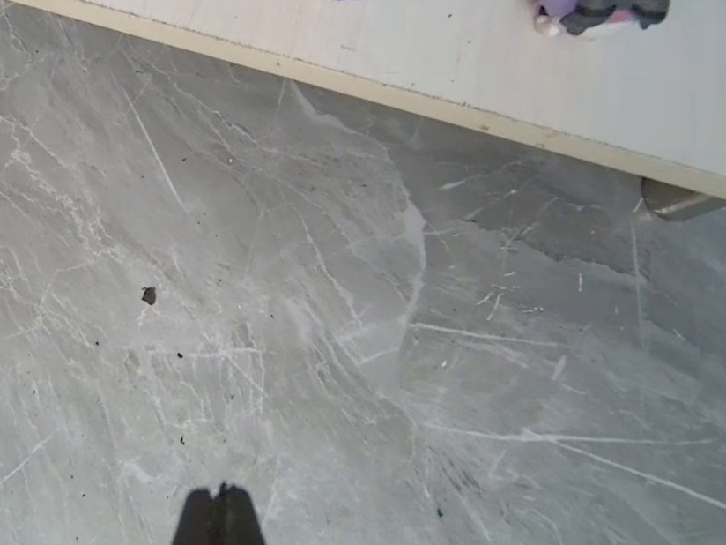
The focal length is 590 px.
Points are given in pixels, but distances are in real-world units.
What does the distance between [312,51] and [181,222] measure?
0.099 m

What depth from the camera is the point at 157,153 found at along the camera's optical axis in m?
0.269

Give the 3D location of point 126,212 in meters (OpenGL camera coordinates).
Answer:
(-0.111, 0.026, -0.262)

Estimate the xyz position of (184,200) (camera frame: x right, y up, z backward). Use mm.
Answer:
(-85, 32, -269)

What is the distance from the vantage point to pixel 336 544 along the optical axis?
0.872ft

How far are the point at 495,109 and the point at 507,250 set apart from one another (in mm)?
81

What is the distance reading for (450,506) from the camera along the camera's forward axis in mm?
278

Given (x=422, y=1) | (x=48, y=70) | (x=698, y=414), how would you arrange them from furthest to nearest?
1. (x=698, y=414)
2. (x=48, y=70)
3. (x=422, y=1)

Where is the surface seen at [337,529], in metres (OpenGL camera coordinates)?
(-0.014, -0.097, -0.267)

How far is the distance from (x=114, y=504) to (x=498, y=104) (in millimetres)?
216

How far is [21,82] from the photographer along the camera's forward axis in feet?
0.847

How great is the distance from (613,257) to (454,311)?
7.8 centimetres

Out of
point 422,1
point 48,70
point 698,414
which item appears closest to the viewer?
point 422,1

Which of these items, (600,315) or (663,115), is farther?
(600,315)

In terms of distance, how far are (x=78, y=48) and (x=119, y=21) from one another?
0.070 metres

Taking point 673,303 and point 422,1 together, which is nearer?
point 422,1

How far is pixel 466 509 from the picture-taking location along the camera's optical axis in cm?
27.9

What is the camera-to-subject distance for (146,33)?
0.721ft

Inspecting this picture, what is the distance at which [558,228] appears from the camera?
11.95 inches

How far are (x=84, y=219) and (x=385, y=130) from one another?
15.1 centimetres

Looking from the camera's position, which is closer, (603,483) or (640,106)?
(640,106)

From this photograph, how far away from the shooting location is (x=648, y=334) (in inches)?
12.01

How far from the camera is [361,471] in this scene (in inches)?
10.69
